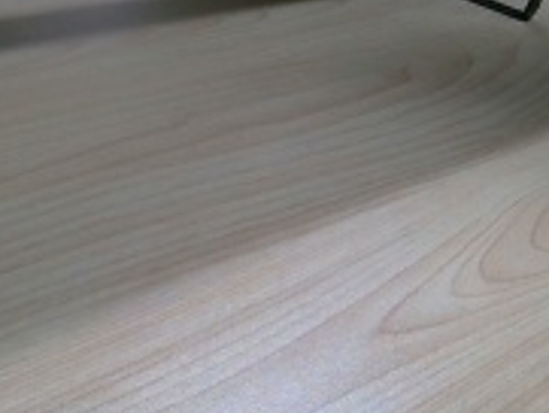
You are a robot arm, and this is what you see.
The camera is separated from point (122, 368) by 192 mm.
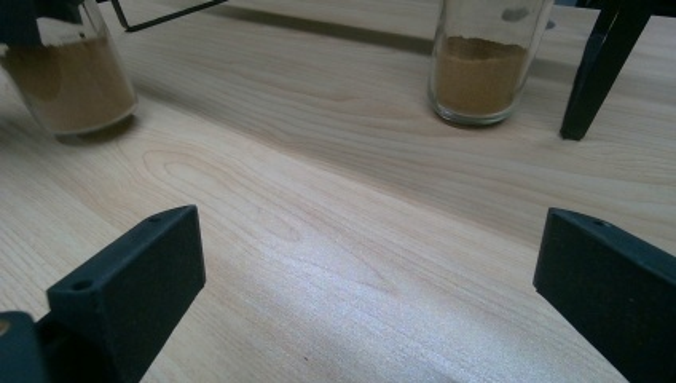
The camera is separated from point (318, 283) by 206 mm.
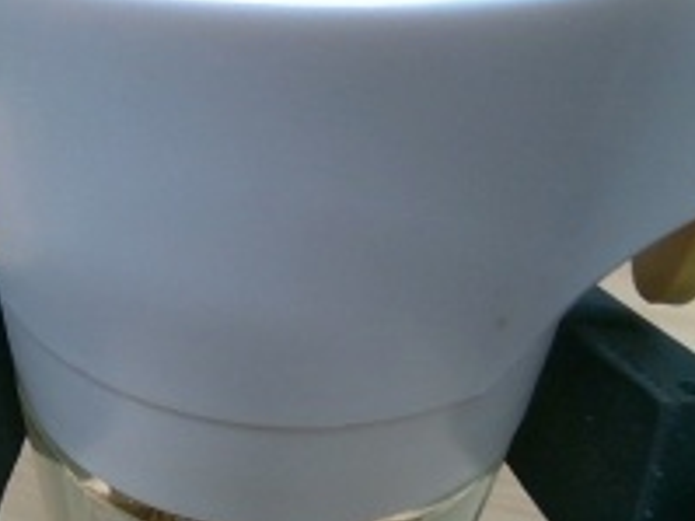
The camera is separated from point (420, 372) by 66 mm.
